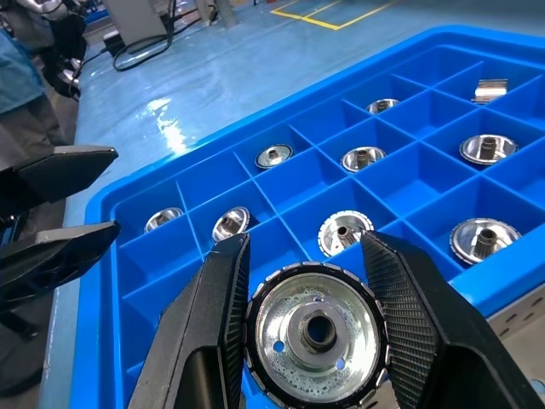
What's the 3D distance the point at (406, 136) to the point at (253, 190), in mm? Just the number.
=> 115
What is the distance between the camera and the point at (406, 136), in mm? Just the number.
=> 236
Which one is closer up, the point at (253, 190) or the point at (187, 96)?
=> point at (253, 190)
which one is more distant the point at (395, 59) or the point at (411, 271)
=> point at (395, 59)
